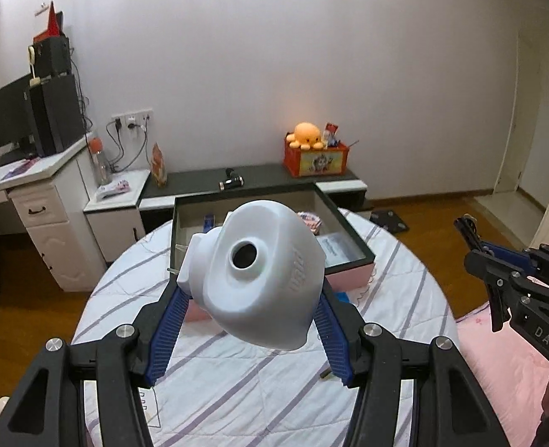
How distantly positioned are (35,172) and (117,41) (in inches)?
30.99

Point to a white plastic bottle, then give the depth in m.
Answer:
(256, 272), 0.073 m

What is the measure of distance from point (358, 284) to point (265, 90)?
1.23 m

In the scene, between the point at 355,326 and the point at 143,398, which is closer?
the point at 355,326

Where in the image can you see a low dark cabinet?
(264, 176)

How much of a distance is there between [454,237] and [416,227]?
354 mm

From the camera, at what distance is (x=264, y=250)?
74 millimetres

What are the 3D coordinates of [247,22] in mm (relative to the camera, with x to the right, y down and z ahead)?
(-106, -1026, 1023)

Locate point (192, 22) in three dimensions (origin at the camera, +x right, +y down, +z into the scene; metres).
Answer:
(-0.382, -1.009, 0.955)

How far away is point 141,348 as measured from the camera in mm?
65

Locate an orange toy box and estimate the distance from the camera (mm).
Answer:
[315, 158], 1334 mm

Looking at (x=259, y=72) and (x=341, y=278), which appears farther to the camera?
(x=259, y=72)

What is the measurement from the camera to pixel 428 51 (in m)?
1.27

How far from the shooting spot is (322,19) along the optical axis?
1081 millimetres

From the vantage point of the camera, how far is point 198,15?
93.8cm

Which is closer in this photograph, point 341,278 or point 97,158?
point 341,278

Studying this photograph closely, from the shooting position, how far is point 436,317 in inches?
12.26

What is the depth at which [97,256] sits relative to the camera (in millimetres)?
1115

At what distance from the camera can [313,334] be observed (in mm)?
304

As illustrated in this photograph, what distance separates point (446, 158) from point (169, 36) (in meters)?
2.25

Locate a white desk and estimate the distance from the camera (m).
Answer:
(39, 188), 0.724 m
